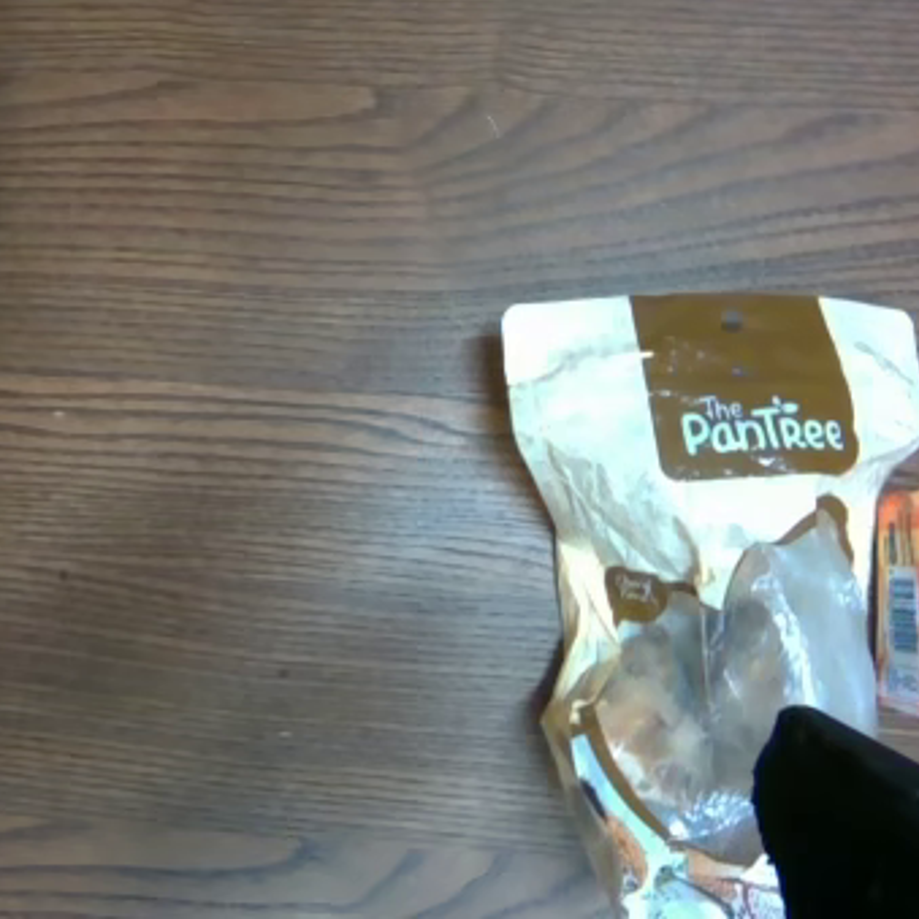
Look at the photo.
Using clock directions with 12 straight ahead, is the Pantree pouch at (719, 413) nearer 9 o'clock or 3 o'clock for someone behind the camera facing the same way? 3 o'clock
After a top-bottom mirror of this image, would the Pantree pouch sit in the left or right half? right
